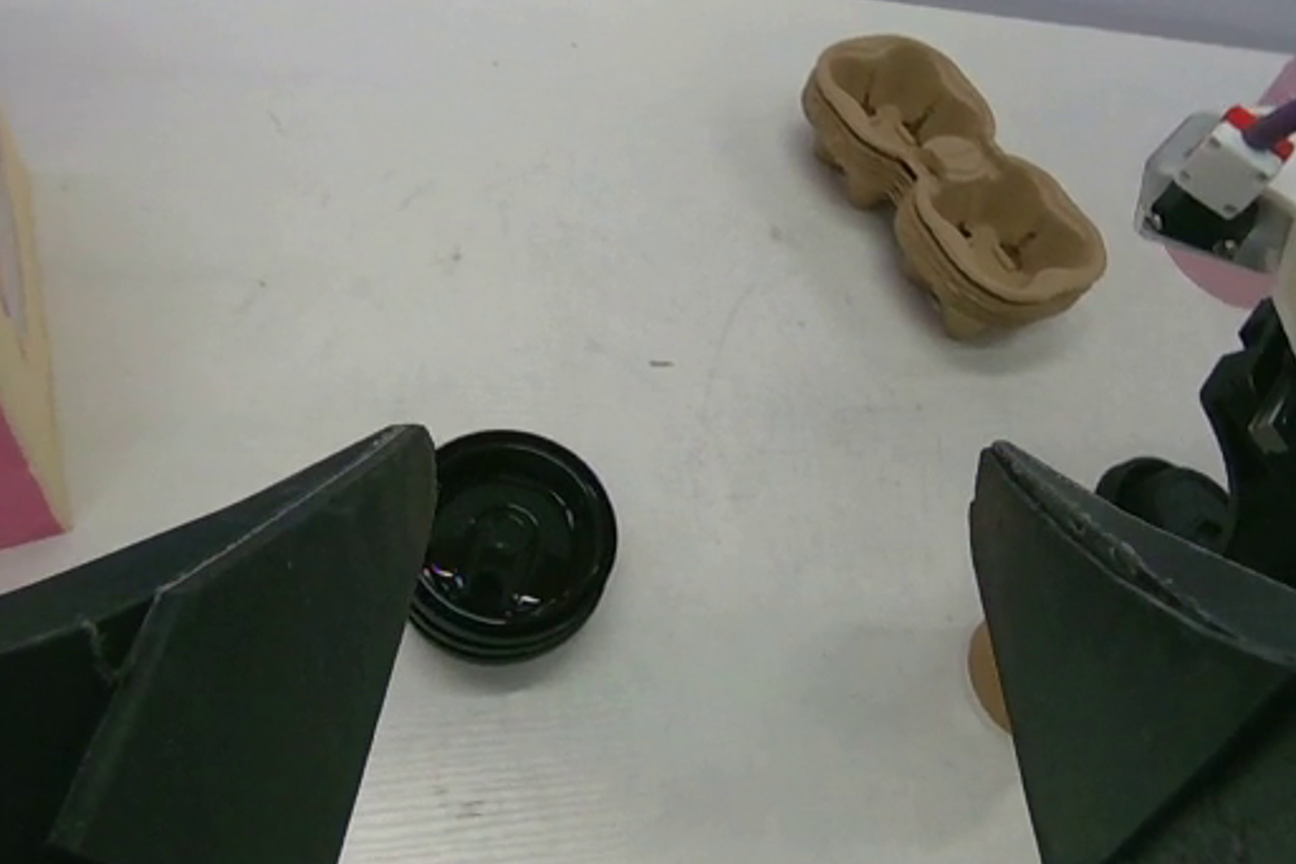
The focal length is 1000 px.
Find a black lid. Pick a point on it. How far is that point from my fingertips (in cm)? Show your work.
Where the fingertips would meet: at (699, 457), depth ≈ 14.9 cm
Black lid: at (521, 544), depth ≈ 40.9 cm
Ahead = object depth - fingertip depth = 40.9 - 14.9 = 26.0 cm
Right of the fingertips ≈ -8.2 cm
Down from the fingertips ≈ 6.6 cm
Distance = sqrt(ahead^2 + right^2 + down^2) = sqrt(26.0^2 + (-8.2)^2 + 6.6^2) = 28.0 cm
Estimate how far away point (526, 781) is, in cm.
38.8
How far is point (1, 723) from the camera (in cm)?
6.3
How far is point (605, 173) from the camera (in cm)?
59.4
